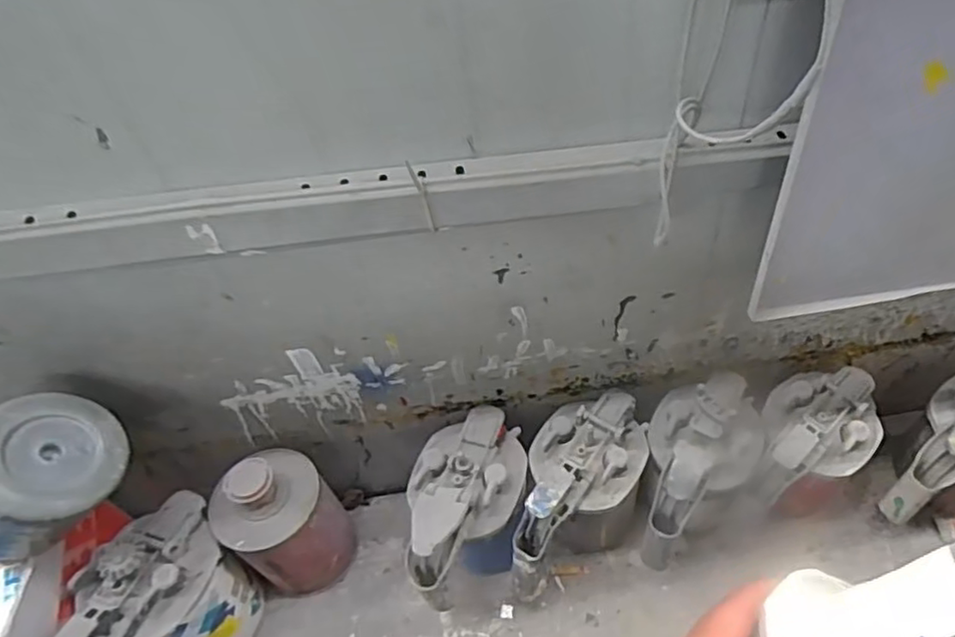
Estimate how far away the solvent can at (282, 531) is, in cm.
63.5
